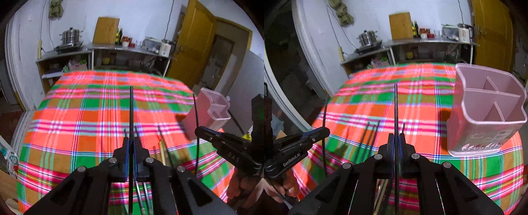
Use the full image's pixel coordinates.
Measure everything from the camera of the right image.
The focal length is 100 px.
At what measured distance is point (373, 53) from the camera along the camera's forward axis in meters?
1.042

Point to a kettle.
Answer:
(465, 33)

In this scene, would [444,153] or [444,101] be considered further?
[444,101]

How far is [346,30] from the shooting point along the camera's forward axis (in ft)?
3.730

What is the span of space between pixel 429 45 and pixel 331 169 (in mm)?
1580

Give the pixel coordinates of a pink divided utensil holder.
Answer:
(486, 112)

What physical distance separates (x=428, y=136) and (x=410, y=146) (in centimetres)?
12.7

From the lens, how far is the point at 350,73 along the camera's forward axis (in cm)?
137.5

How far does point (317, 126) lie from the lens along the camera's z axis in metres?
0.312

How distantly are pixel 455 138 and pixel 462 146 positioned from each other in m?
0.020

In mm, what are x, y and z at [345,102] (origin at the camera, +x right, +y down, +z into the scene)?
(-192, -32, 361)

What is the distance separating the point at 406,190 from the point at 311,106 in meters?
2.765

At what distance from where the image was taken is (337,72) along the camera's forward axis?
1.151 meters

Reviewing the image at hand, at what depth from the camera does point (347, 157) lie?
0.694ft

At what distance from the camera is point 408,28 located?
41.28 inches

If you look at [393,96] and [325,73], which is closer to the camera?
[393,96]

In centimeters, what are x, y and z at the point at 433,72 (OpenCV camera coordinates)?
(16.3, -16.5, 39.1)

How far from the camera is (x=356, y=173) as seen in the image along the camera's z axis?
6.2 cm
